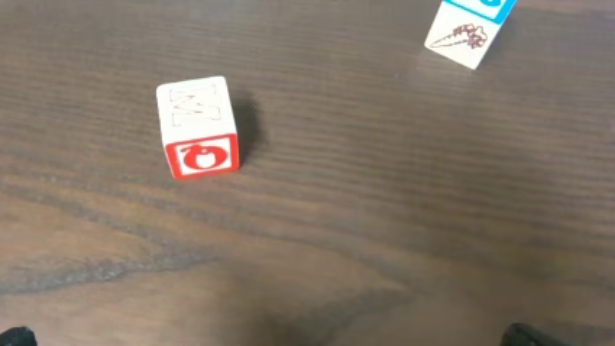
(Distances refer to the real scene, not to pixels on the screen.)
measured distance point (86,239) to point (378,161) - 13.4 centimetres
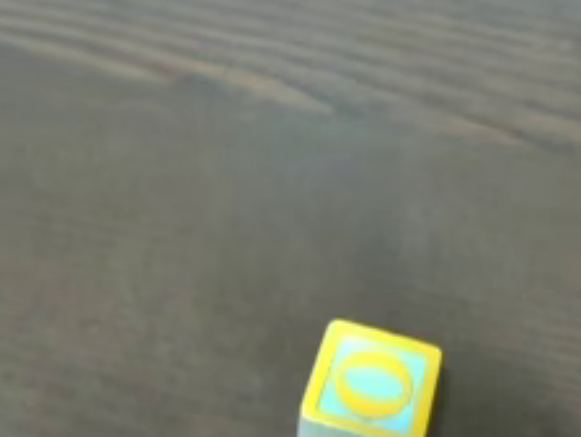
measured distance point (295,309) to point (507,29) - 16.8 centimetres
